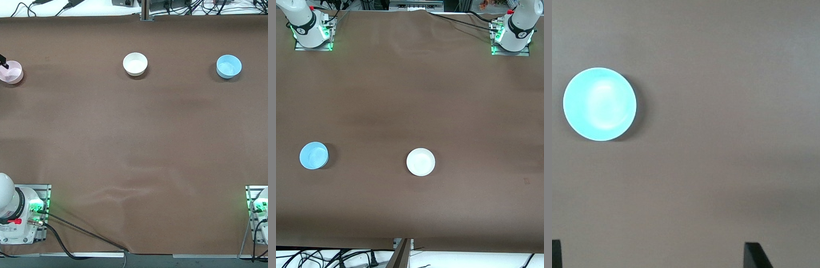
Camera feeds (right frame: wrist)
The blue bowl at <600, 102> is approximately 4.9 in in width.
